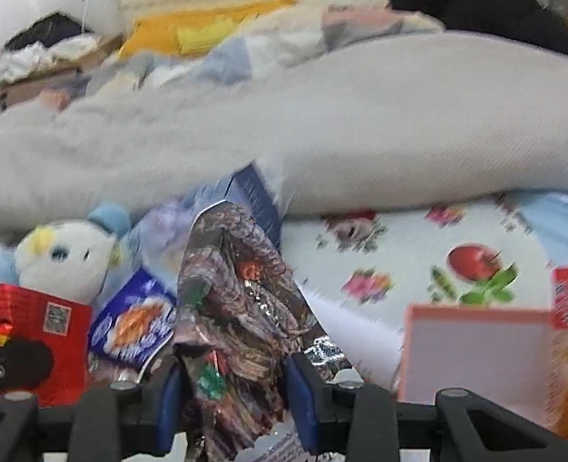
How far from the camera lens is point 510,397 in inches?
14.85

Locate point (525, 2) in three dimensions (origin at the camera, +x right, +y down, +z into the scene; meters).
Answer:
(0.589, -0.545, 0.950)

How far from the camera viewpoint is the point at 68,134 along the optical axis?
764 millimetres

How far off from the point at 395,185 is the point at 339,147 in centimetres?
9.2

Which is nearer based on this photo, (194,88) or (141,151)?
(141,151)

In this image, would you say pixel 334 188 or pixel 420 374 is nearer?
pixel 420 374

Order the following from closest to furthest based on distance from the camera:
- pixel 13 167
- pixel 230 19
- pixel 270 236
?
pixel 270 236
pixel 13 167
pixel 230 19

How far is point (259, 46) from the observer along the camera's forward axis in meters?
0.992

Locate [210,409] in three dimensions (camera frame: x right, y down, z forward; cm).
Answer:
(-1.9, 4.8, 12.1)

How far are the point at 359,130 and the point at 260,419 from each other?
23.67 inches

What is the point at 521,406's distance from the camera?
37.9 cm

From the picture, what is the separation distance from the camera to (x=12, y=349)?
156 mm

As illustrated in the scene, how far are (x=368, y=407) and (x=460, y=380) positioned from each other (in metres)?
0.335

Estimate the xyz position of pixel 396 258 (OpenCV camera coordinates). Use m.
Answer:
(0.137, 0.032, 0.571)

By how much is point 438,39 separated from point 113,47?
5.059 ft

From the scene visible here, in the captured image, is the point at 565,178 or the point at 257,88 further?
the point at 257,88

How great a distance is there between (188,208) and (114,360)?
0.197 meters

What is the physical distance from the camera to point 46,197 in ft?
2.149

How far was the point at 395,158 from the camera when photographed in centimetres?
63.2

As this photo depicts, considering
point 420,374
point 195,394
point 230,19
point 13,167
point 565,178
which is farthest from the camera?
point 230,19

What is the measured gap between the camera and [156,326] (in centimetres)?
48.8

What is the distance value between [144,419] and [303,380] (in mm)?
41

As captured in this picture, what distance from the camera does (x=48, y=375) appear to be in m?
0.183
